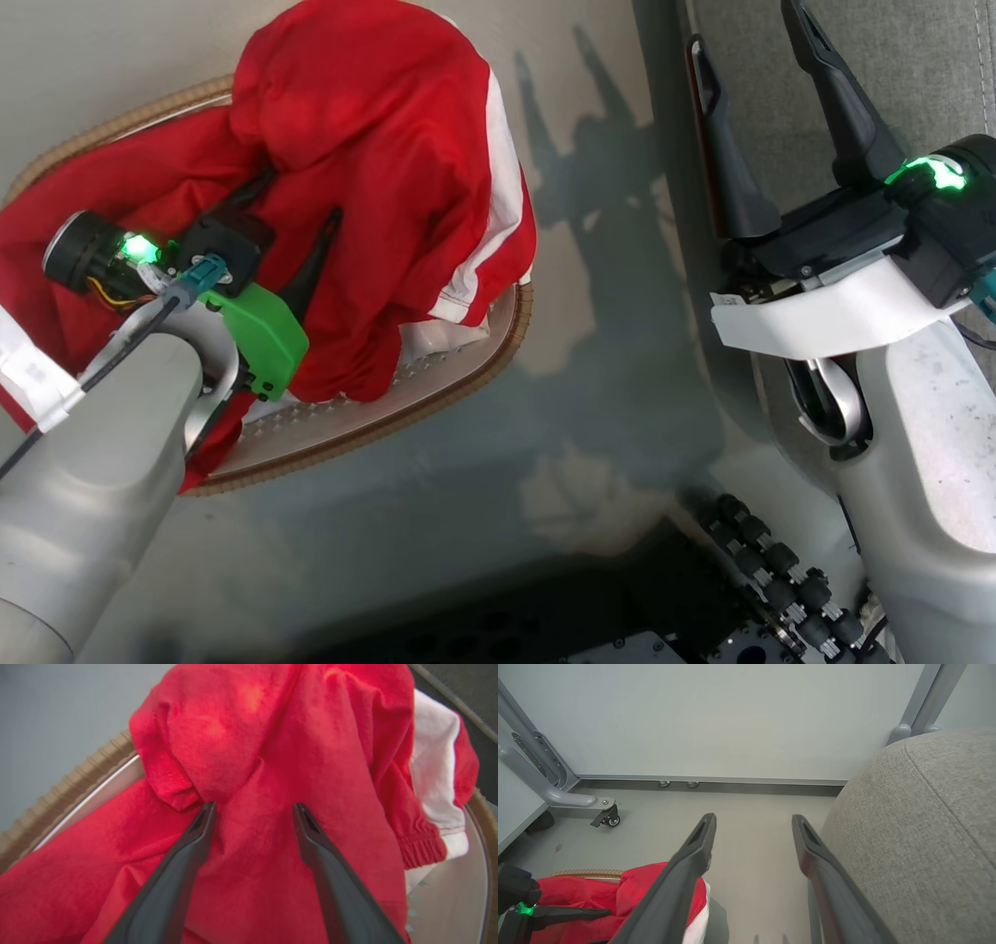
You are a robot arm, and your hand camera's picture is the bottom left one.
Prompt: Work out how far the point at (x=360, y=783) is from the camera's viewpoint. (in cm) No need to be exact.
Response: 10

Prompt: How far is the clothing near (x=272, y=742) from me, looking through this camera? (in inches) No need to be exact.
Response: 4

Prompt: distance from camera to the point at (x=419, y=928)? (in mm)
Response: 140

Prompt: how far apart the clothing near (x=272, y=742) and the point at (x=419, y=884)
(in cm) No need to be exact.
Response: 18

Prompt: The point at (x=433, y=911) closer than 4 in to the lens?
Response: No

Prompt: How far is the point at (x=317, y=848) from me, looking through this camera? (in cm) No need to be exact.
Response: 8

